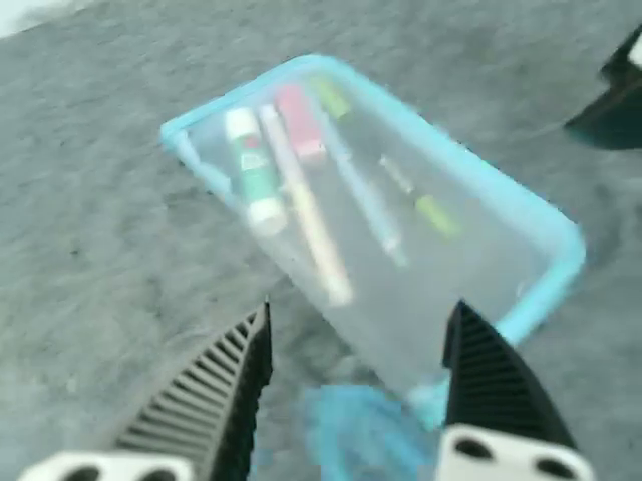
Query: The point at (428, 265) is how far from the camera?
Result: Around 20.0 cm
Query: Compute the norm of the vector from the pouch at (441, 291) to the blurred tag at (356, 436).
Result: Around 7.0 cm
Query: Work out which of the blurred tag at (356, 436) and the point at (415, 147) is closer to the camera.
Result: The blurred tag at (356, 436)
Query: What depth would a depth sensor at the camera report for the pouch at (441, 291)?
Result: Around 19.7 cm
Query: Answer this for the image: the point at (238, 415) closer to the camera than the point at (123, 313)? Write 1 for yes and 0 for no.
Result: 1
